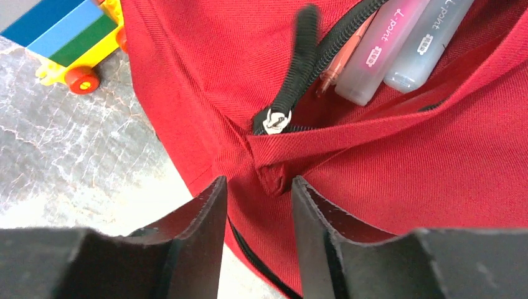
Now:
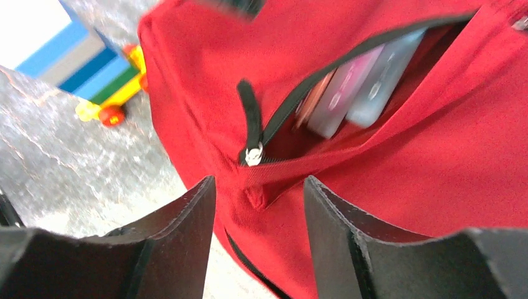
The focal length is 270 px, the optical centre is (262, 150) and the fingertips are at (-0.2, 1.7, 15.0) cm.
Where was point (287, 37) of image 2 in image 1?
out of view
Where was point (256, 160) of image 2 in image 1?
[278, 127]
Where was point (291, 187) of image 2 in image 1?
[318, 165]
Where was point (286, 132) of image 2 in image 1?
[309, 96]
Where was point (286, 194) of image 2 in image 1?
[311, 175]
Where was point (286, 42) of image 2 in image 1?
out of view
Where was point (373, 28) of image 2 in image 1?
out of view
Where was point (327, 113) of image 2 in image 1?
[363, 73]
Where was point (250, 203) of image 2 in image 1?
[263, 187]
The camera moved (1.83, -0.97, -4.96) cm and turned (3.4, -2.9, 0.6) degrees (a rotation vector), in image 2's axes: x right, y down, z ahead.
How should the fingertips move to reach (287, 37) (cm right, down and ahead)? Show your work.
In image 1: out of view, so can't triangulate
Estimated depth ≈ 20.5 cm
Right of the camera = (x - centre x) · depth / focal length = (287 - 262) · 20.5 / 270 = 1.9 cm
Down from the camera = (y - centre y) · depth / focal length = (37 - 150) · 20.5 / 270 = -8.6 cm
Offset = (right, down, depth) - fingertips = (1.9, -8.6, 20.5) - (-0.2, 1.7, 15.0) = (2.1, -10.3, 5.5) cm
Would the fingertips close on that exact spot? no
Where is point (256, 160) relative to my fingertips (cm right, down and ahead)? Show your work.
In image 1: (278, 127)
Lens distortion: small
Without the rotation = (278, 127) rotated by (-3.4, 2.9, -0.6) degrees = (292, 143)
Parallax in x = 292 - 256 = 36 px
Pixels from centre = 292 - 262 = 30 px
Depth = (focal length · move right - pixels from centre · move ahead) / parallax = (270 · 1.83 - 30 · (-4.96)) / 36 = (494.1 - (-148.8)) / 36 = 642.9 / 36 = 17.9 cm
Right of the camera = (x - centre x) · depth / focal length = (256 - 262) · 17.9 / 270 = -0.4 cm
Down from the camera = (y - centre y) · depth / focal length = (160 - 150) · 17.9 / 270 = 0.7 cm
Offset = (right, down, depth) - fingertips = (-0.4, 0.7, 17.9) - (-0.2, 1.7, 15.0) = (-0.2, -1.0, 2.9) cm
Would the fingertips close on that exact spot? no
